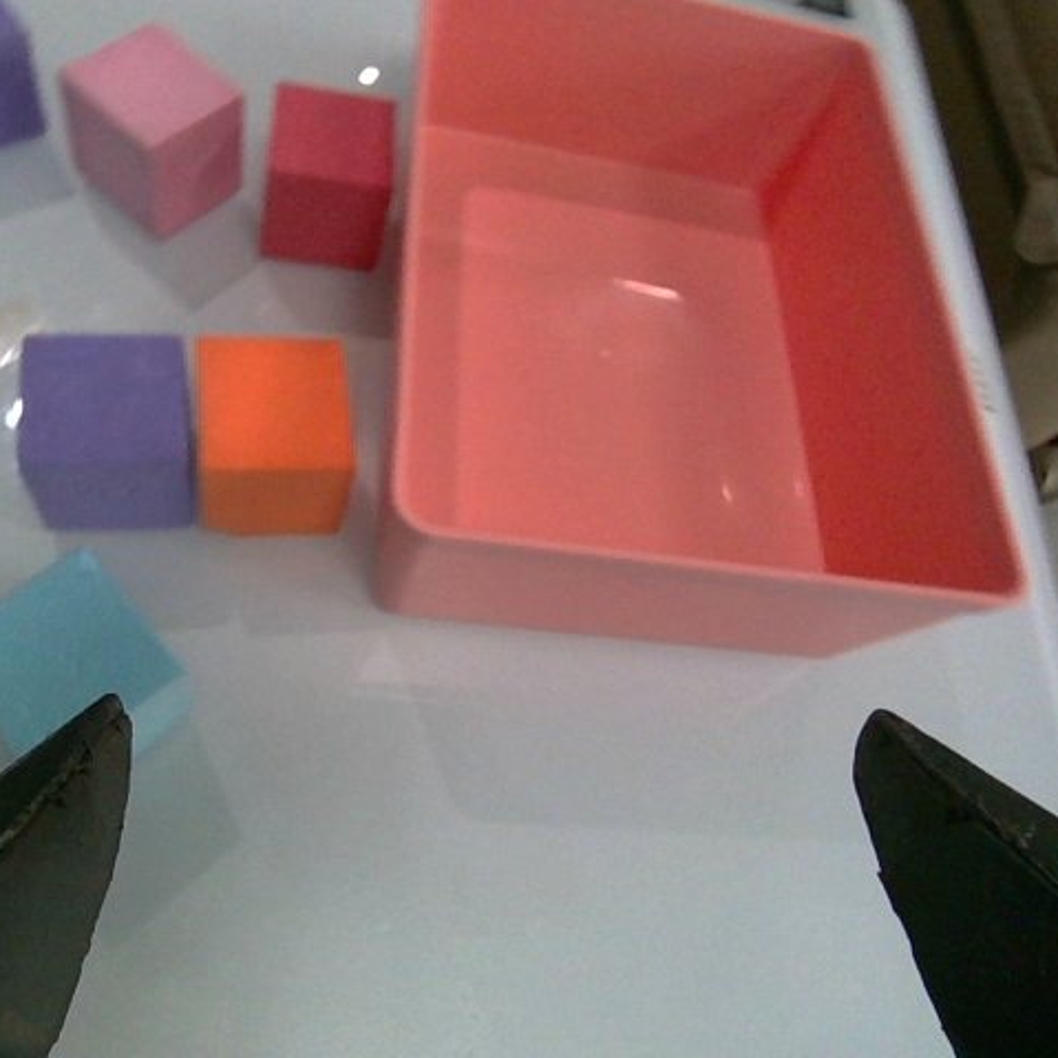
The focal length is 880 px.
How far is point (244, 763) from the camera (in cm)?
33.6
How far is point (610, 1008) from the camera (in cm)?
32.6
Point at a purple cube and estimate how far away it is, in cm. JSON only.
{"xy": [107, 429], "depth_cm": 30.7}
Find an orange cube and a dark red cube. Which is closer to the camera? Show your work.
Orange cube: pixel (277, 431), depth ~ 32.6 cm
Dark red cube: pixel (328, 177), depth ~ 39.1 cm
Comparison: 32.6 < 39.1
Closer to the camera: orange cube
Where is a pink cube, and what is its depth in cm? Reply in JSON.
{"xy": [151, 129], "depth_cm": 38.2}
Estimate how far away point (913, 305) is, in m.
0.407
